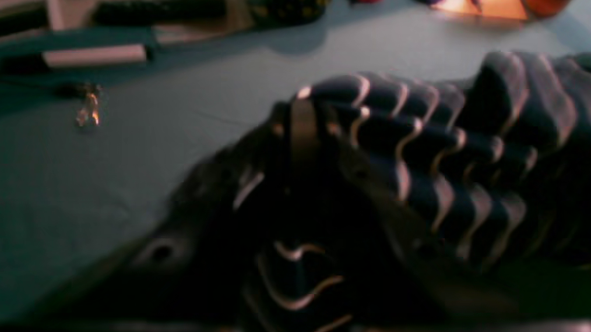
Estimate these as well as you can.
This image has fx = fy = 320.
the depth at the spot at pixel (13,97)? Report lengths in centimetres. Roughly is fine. Around 32 centimetres
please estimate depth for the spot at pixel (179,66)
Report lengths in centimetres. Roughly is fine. Around 35 centimetres
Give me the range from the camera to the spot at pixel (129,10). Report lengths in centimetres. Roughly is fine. Around 37 centimetres
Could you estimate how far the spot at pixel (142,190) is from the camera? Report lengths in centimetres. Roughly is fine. Around 29 centimetres
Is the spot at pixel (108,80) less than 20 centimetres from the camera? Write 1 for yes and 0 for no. 0
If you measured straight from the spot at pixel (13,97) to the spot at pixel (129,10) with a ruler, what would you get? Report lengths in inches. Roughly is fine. Around 6 inches
